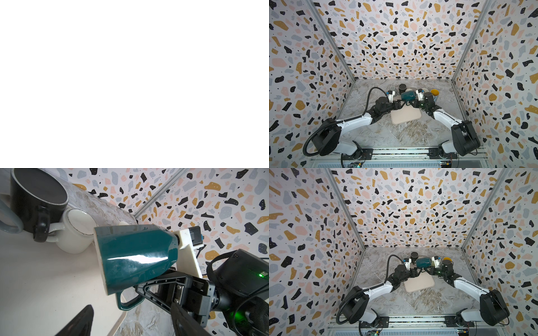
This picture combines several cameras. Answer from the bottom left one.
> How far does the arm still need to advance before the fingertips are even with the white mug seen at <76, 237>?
13.7 cm
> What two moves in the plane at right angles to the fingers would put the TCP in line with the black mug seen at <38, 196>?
left: 15.7 cm; up: 9.9 cm
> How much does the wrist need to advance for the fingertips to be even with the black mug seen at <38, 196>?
11.8 cm
